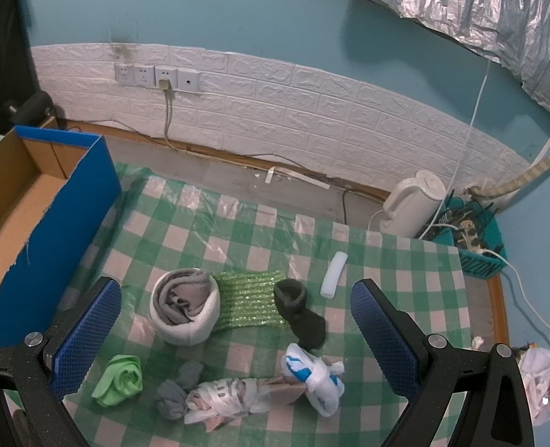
<question>Ranking the bench at (405, 253) and the green cloth at (117, 380) by distance from the camera, which comes out farther? Answer in a sentence.</question>
<answer>The bench is more distant.</answer>
<question>Please verify whether the lens is less than 20 cm from the surface at (24, 134).</question>
<answer>nope</answer>
<question>What distance is the surface at (217, 341) from the camera at in centimeters? Tell me briefly.</question>
<answer>Somewhere near 31 cm.</answer>
<question>What's the range from the camera to the surface at (383, 160) in centimeters? Answer in a sentence.</question>
<answer>It's roughly 90 cm from the lens.</answer>
<question>how far away is the surface at (235, 175) from the camera in this shot
(Unit: centimeters) Answer in a sentence.</question>
<answer>The surface at (235, 175) sits about 97 cm away.</answer>
<question>Does the camera see the surface at (205, 71) at a greater distance than the surface at (263, 12)?</question>
<answer>yep</answer>
<question>please estimate depth for the surface at (161, 144)
(Unit: centimeters) Tell me briefly.</question>
<answer>Roughly 99 cm from the viewpoint.</answer>
